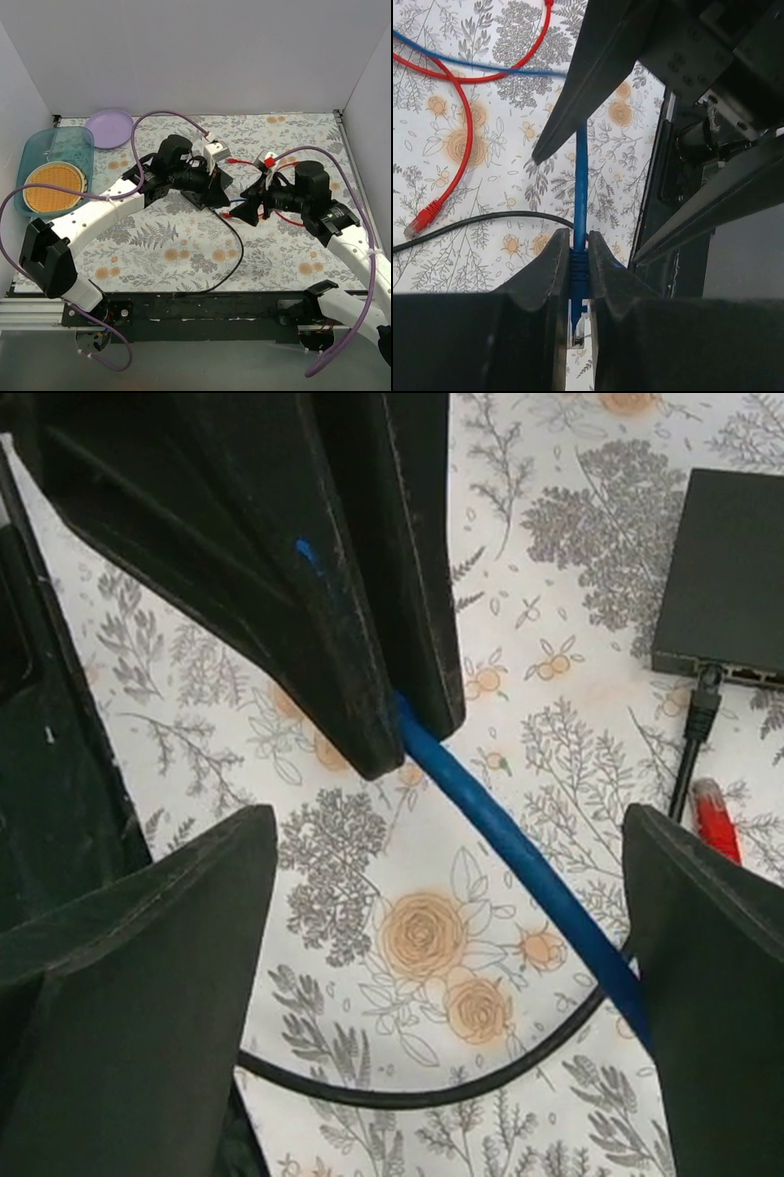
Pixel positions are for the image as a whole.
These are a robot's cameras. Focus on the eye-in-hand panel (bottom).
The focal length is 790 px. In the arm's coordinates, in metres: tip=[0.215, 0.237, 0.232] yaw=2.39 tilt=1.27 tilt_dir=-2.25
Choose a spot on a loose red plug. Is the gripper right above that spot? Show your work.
Loose red plug: pixel (719, 818)
Going straight down, the gripper lands at: (447, 823)
Error right in the image ~ 0.070 m
Error up in the image ~ 0.049 m
Image right, in the arm's axes = (cos(yaw), sin(yaw)) = (cos(2.39), sin(2.39)) = (-0.731, 0.683)
Image up, in the arm's axes = (-sin(yaw), cos(yaw)) = (-0.683, -0.731)
Move = error right * image right + error up * image up = 0.070 * (-0.731, 0.683) + 0.049 * (-0.683, -0.731) = (-0.085, 0.012) m
Goal = tip + move = (0.215, 0.237) + (-0.085, 0.012) = (0.130, 0.249) m
Length of the move = sqrt((-0.085)**2 + 0.012**2) = 0.086 m
Lined up (within 0.02 m)? 0.086 >= 0.02, so no
